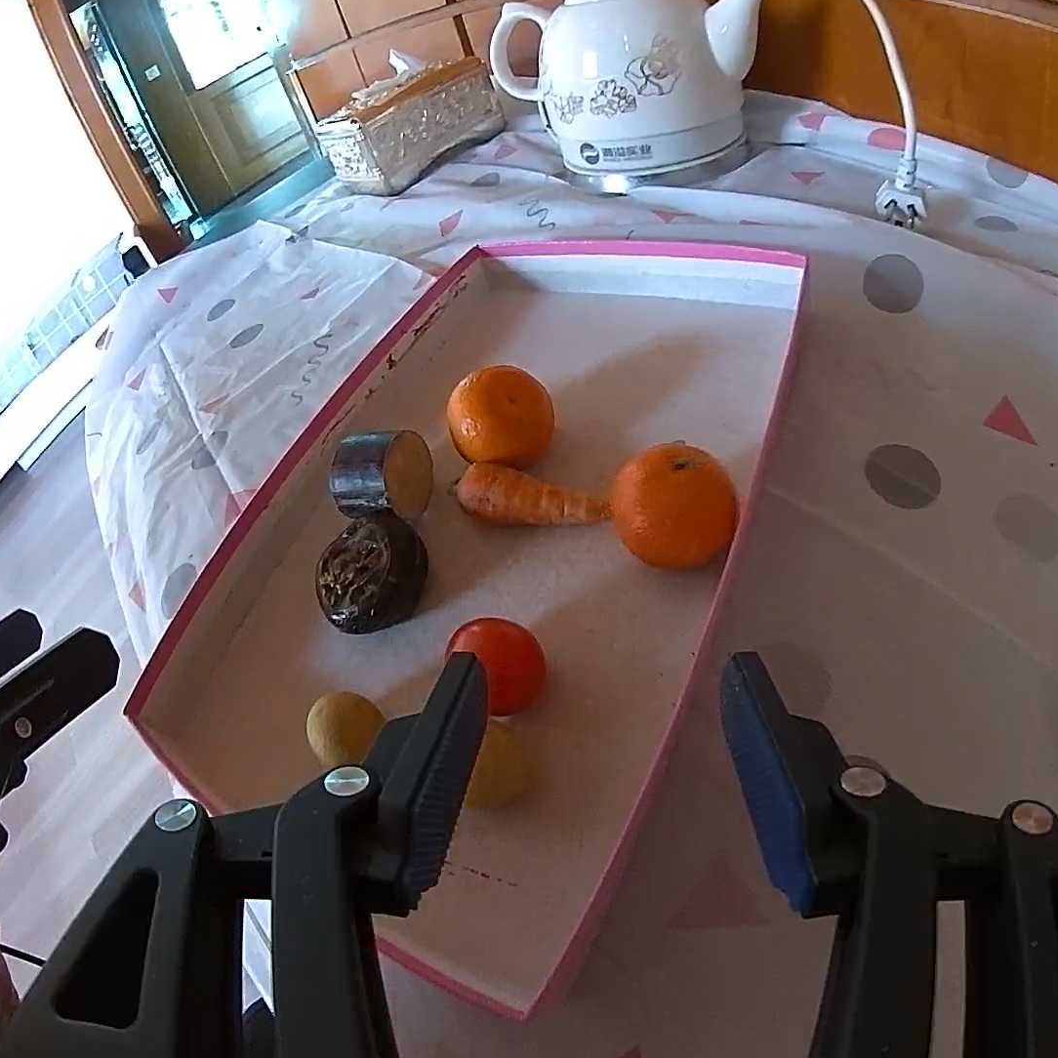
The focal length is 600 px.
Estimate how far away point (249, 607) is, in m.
0.22
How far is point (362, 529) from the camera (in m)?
0.20
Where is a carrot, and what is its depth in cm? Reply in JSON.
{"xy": [530, 495], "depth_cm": 20.8}
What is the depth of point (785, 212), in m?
0.29
